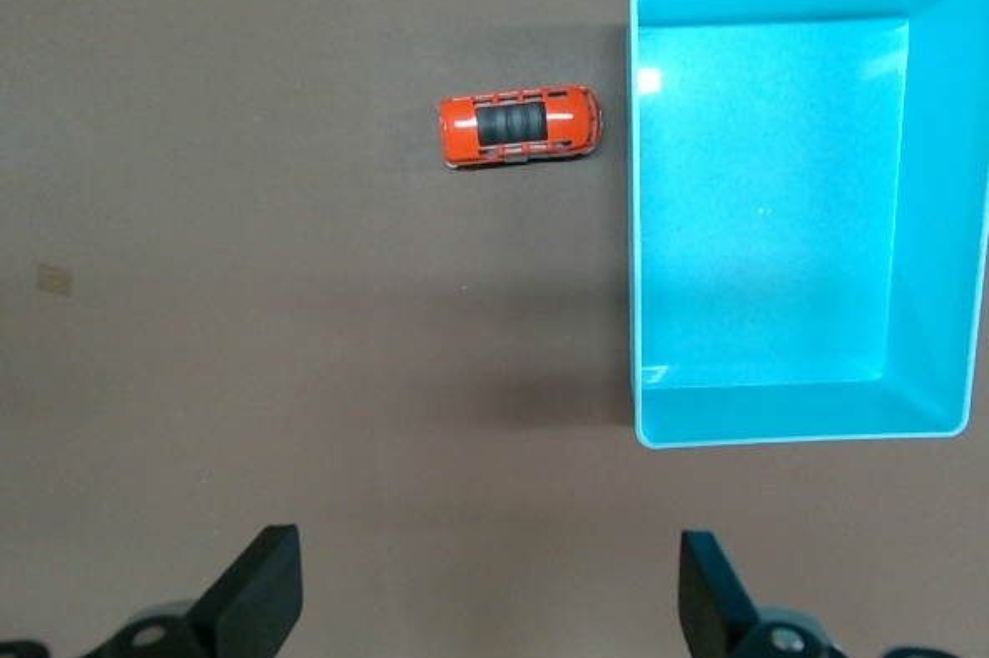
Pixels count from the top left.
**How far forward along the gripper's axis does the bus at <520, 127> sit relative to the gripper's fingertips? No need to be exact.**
324 millimetres more.

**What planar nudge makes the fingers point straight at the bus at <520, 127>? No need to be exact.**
1 millimetre to the right and 156 millimetres up.

